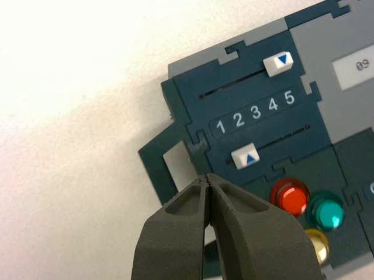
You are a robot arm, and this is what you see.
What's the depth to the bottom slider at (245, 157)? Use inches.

about 7.3 in

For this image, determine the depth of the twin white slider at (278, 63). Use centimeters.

about 18.4 cm

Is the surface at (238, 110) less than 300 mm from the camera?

yes

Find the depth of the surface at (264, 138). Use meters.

about 0.202 m

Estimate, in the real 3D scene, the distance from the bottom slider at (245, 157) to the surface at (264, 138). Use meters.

about 0.029 m

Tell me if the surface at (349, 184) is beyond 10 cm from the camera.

yes

